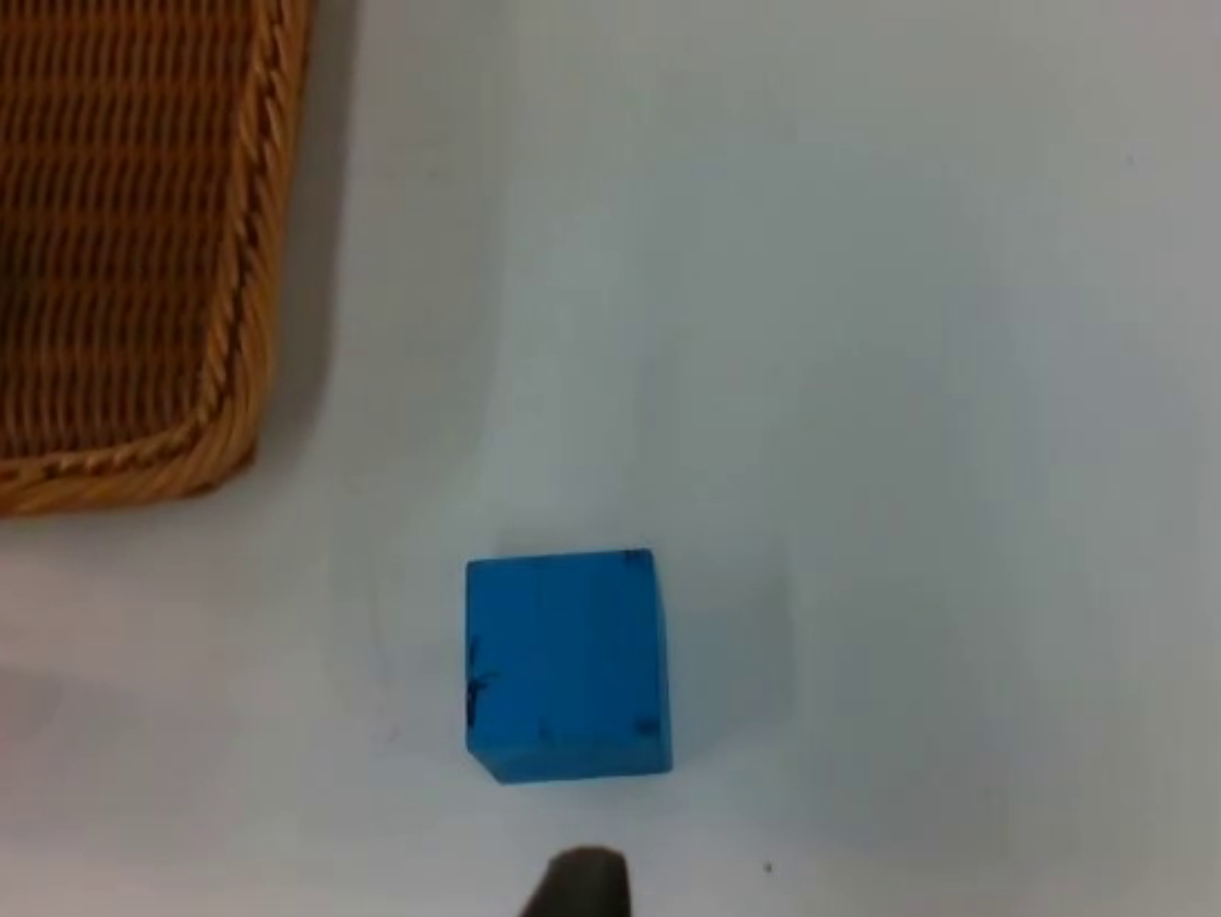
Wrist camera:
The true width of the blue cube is 5 cm.
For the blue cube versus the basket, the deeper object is the basket.
